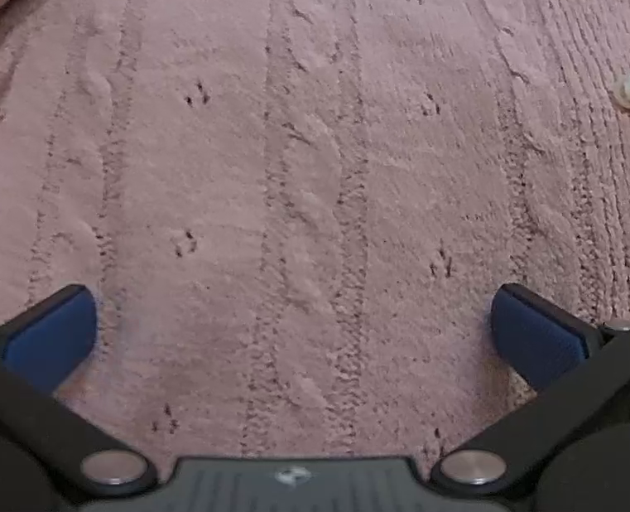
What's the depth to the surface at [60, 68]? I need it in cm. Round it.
about 19 centimeters
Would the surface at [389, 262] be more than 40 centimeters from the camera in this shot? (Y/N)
N
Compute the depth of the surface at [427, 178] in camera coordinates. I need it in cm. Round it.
about 17 centimeters
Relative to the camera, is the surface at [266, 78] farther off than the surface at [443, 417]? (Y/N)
Y
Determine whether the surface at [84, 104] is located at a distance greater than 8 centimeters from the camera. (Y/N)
Y
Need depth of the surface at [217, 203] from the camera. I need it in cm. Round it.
about 17 centimeters
